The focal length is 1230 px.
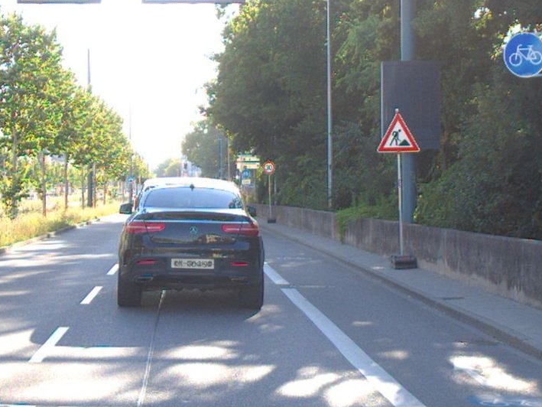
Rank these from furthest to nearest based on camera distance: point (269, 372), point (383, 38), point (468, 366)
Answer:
point (383, 38) > point (468, 366) > point (269, 372)

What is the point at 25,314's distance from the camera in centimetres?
1582

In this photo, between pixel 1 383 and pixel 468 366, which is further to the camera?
pixel 468 366

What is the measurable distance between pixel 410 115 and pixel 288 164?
3556cm

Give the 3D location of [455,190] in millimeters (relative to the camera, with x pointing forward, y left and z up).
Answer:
(24905, -3689, 244)

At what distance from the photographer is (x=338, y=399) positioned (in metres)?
9.86

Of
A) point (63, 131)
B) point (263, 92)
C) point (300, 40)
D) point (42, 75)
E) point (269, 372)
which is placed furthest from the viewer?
point (263, 92)

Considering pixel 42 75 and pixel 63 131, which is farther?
pixel 63 131

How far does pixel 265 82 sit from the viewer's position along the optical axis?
55.4 meters

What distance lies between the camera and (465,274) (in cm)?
2052

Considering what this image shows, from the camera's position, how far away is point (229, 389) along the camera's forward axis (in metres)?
10.3

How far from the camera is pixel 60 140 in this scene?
171 ft

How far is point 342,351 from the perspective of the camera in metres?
12.7

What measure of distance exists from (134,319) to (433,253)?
9.06 m

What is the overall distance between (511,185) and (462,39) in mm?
4587

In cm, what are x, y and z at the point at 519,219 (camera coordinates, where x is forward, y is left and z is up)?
(2253, -446, -28)

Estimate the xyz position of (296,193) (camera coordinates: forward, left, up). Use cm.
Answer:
(5678, -118, 45)

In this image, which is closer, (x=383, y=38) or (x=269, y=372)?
(x=269, y=372)

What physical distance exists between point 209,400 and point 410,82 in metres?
19.3

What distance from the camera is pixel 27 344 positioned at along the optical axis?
42.2 feet

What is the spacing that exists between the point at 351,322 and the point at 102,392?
6.24 metres

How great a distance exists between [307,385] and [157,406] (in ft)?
5.72

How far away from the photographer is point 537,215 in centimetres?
2194
